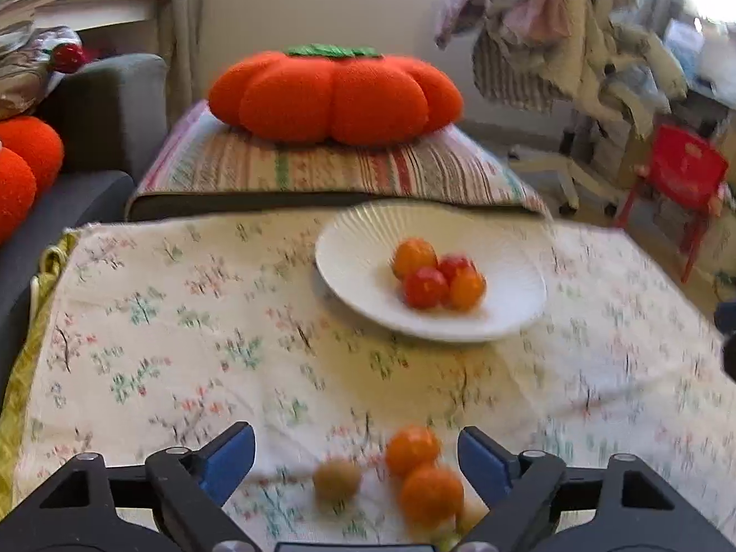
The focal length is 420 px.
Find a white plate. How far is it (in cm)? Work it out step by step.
Pixel: (354, 247)
Edge pixels: (317, 240), (545, 302)
Size in the image = sqrt((545 - 317)^2 + (302 - 240)^2) = 236 px
Actual size ≈ 21.1 cm
Distance = focal length * actual size / size in the image = 420 * 21.1 / 236 = 37.6 cm
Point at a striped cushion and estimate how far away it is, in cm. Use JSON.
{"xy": [209, 157], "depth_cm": 46.3}
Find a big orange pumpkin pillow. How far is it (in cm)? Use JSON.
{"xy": [308, 94], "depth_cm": 42.5}
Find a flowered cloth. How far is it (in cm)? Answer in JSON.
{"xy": [188, 328], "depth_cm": 32.6}
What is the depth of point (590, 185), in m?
1.424
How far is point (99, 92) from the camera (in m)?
0.430
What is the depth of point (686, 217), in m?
1.301
